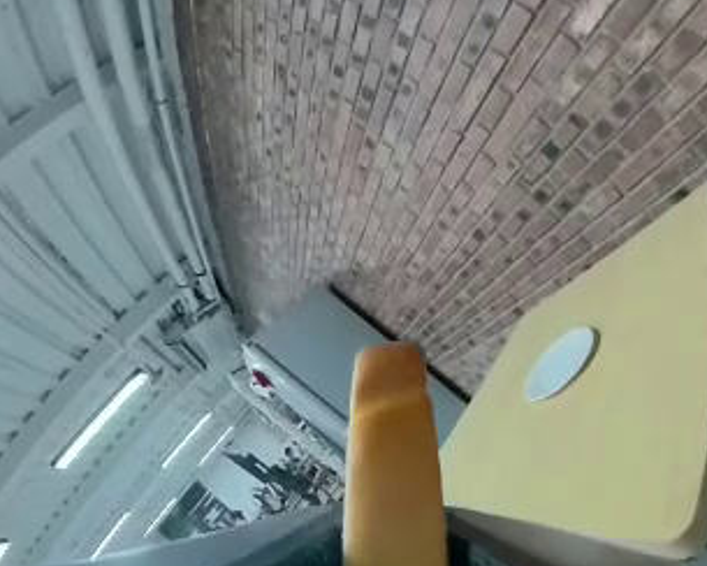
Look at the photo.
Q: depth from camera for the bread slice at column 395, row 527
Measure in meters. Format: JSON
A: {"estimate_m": 0.078}
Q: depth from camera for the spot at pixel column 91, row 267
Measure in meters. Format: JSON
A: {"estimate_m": 2.432}
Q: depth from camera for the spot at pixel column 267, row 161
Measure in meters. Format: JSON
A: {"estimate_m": 1.691}
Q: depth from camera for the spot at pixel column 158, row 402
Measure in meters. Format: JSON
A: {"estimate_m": 4.656}
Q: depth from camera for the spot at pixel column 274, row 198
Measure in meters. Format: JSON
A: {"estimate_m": 1.884}
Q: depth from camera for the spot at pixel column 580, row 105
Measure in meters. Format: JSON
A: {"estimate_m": 0.688}
